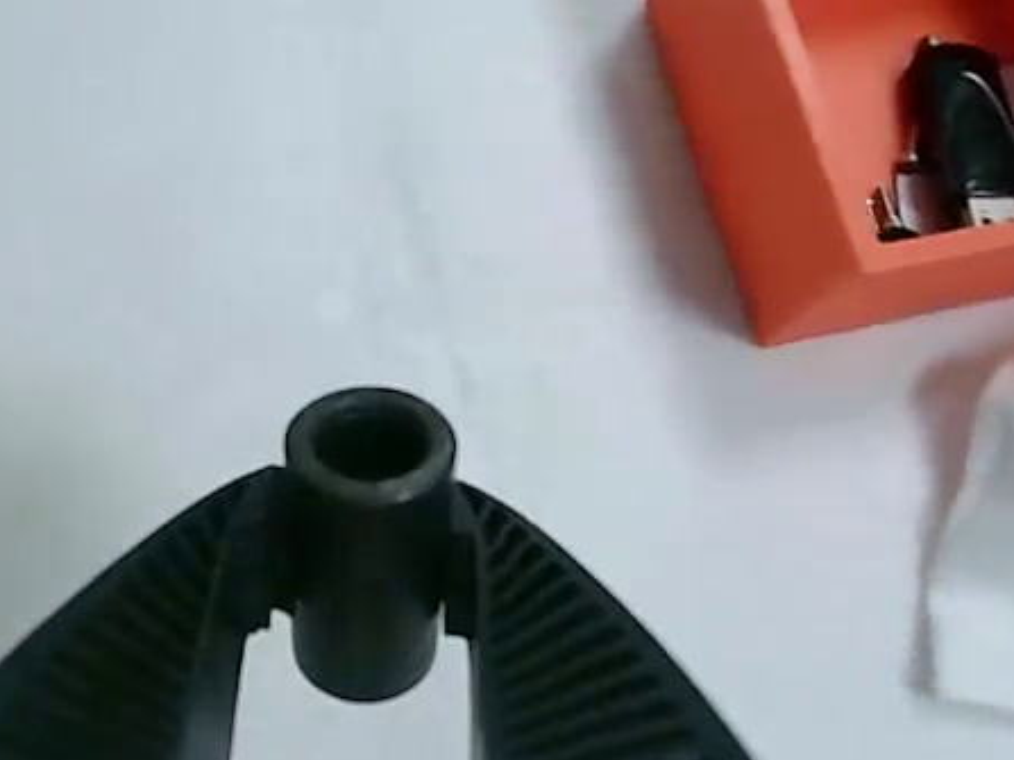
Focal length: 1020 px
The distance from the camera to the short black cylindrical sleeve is five inches.
